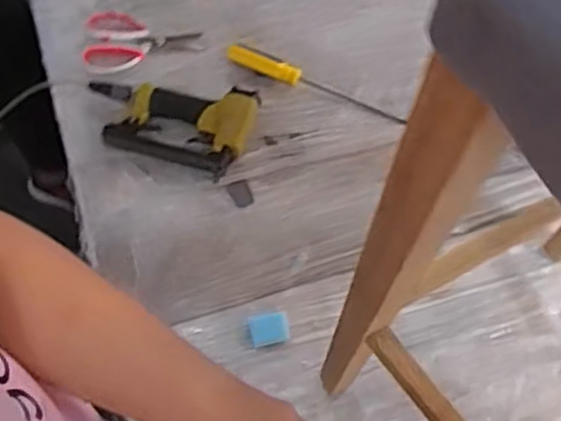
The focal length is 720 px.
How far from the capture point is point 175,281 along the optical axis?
93.6 centimetres

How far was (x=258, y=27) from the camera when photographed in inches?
44.33

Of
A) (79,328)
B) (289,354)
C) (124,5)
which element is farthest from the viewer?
(124,5)

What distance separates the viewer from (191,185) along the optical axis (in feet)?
3.246

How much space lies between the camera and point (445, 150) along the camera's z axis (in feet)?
1.217

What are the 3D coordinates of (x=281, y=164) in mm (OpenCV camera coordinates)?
(1, -63, 1004)

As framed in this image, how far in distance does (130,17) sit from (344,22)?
32.9cm

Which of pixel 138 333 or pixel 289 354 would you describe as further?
pixel 289 354

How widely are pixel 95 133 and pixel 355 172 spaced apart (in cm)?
37.0

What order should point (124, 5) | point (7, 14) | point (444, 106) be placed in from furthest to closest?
point (7, 14) > point (124, 5) > point (444, 106)

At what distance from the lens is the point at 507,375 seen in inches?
34.32

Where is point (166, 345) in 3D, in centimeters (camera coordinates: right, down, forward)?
(-7.2, 8.5, 45.8)

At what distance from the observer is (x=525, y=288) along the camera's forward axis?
3.031 ft

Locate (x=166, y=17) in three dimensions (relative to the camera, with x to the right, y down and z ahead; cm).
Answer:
(-17.7, -30.2, 113.4)

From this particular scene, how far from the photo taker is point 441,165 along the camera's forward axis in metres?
0.383

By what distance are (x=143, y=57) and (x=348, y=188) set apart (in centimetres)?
37.4

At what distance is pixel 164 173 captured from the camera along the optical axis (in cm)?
99.9

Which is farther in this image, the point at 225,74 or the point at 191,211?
the point at 225,74

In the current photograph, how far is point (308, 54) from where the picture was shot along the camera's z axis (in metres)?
1.098

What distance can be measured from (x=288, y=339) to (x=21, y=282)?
51.1 centimetres

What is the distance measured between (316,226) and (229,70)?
0.932 feet

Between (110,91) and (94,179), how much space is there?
0.142 m

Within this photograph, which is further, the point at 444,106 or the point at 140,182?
the point at 140,182
